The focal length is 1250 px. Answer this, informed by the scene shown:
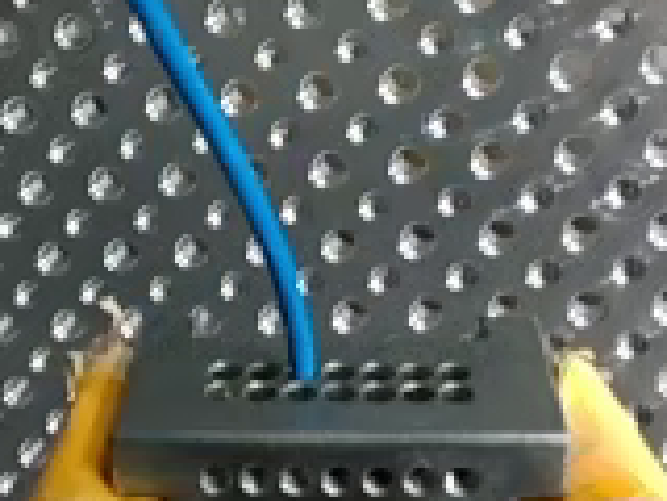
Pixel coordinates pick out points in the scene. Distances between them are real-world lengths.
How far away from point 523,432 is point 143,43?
0.216 meters

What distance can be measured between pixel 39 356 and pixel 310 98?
113 millimetres

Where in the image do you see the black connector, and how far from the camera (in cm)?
(339, 432), 11.3 cm

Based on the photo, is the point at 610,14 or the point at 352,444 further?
the point at 610,14

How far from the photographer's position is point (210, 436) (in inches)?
4.46

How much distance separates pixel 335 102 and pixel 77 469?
0.195 m

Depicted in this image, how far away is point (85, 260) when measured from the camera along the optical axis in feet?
1.101

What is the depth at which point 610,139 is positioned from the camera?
11.51 inches

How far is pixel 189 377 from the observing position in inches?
4.78

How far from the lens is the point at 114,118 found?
1.040 feet

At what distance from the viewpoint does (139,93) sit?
12.31 inches

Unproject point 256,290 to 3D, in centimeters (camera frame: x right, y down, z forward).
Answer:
(-2.0, 1.0, 32.8)

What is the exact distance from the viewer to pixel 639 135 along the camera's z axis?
290 millimetres

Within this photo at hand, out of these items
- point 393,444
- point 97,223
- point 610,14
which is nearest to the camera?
point 393,444

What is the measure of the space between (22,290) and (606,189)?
0.160 metres

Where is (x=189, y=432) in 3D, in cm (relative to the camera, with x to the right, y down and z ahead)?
(-1.3, 1.6, 11.4)

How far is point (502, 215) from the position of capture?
1.002 ft

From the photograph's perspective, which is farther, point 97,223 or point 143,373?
point 97,223
